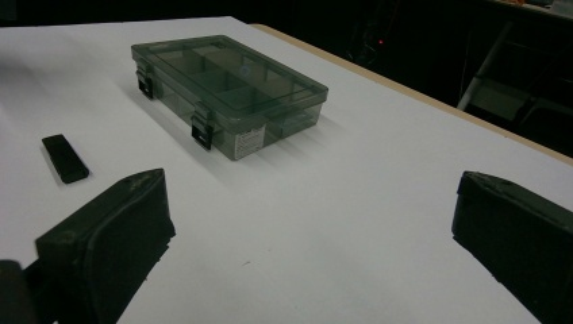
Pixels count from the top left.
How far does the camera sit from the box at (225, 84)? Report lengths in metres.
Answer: About 0.335 m.
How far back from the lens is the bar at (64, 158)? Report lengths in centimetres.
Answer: About 23.2 cm.
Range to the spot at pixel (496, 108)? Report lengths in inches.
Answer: About 57.8 in.
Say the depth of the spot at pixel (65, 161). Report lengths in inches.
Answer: About 9.1 in.
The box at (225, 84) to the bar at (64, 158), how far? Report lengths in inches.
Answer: About 6.8 in.
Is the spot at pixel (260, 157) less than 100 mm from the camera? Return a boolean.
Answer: False
